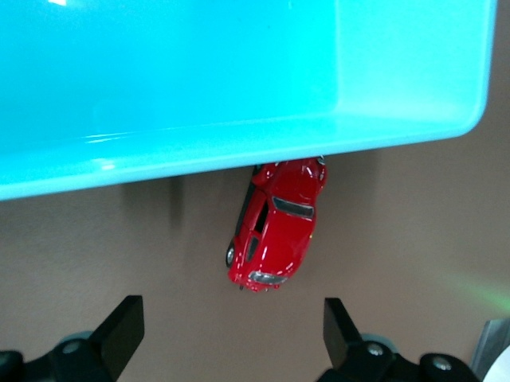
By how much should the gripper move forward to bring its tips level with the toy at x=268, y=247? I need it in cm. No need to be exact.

2

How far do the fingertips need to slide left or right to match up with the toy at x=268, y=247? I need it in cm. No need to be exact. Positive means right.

2

